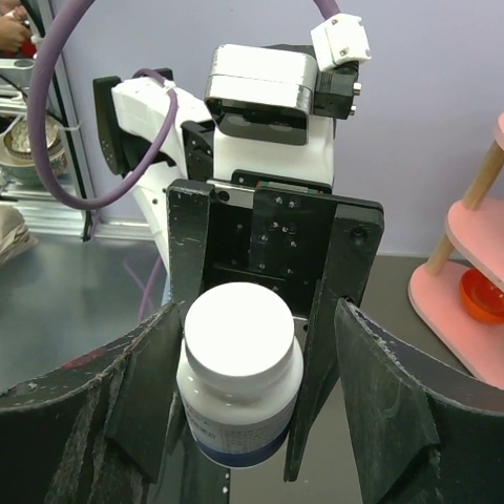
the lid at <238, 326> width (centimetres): 4
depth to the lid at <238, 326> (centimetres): 14
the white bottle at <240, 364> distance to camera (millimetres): 133
